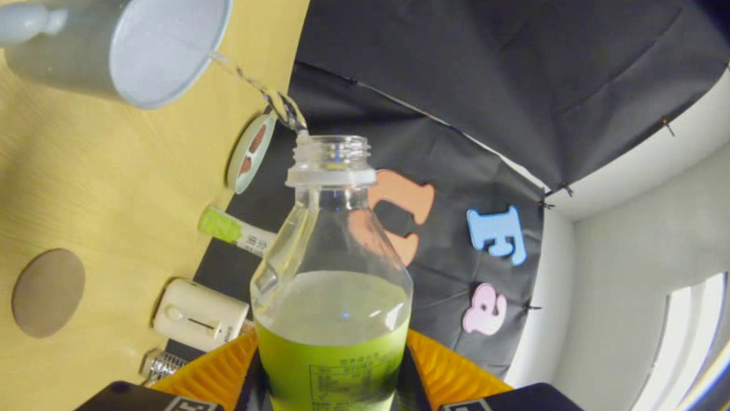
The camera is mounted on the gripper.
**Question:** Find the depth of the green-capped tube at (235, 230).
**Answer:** The green-capped tube at (235, 230) sits about 21.6 inches away.

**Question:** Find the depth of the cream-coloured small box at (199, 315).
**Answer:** The cream-coloured small box at (199, 315) sits about 17.6 inches away.

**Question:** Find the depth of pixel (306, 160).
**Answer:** Pixel (306, 160) sits about 4.2 inches away.

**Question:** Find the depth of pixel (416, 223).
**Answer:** Pixel (416, 223) sits about 40.8 inches away.

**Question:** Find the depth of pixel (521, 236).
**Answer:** Pixel (521, 236) sits about 50.2 inches away.

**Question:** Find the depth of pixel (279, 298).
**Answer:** Pixel (279, 298) sits about 3.7 inches away.

